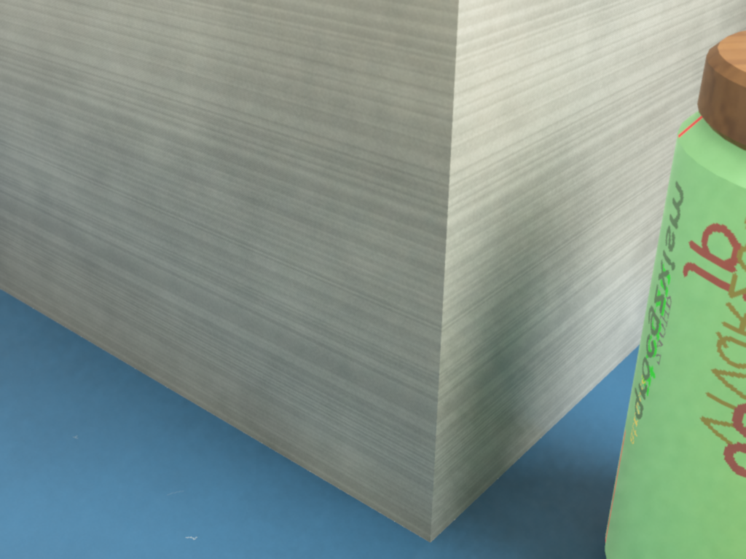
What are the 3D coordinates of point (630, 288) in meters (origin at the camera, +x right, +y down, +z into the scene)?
(0.097, 0.003, 0.342)

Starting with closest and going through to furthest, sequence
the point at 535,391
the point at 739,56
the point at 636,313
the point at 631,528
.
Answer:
the point at 739,56 → the point at 631,528 → the point at 535,391 → the point at 636,313

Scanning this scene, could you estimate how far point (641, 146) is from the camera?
0.30 m

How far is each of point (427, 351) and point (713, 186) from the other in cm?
8.9

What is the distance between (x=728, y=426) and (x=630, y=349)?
16.6 centimetres

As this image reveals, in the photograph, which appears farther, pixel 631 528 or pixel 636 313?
pixel 636 313

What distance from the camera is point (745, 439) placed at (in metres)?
0.20

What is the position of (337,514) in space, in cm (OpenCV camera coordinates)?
(-1.1, 7.4, 28.4)

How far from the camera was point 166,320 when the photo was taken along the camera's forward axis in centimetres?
32.6

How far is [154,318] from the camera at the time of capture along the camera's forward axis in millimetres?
330

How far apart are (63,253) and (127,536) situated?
129mm

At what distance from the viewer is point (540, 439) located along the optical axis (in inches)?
12.51

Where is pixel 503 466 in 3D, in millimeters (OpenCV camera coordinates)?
(43, 62, 300)

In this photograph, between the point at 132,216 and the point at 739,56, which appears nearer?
the point at 739,56

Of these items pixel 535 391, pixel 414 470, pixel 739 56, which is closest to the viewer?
pixel 739 56

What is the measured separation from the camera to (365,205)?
9.40 inches

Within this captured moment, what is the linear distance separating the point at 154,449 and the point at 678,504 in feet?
0.58

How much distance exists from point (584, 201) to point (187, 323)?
14.1cm

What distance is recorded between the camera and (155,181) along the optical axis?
0.975ft

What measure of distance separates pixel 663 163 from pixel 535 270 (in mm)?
89

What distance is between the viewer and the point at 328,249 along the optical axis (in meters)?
0.26

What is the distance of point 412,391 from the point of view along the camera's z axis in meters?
0.25
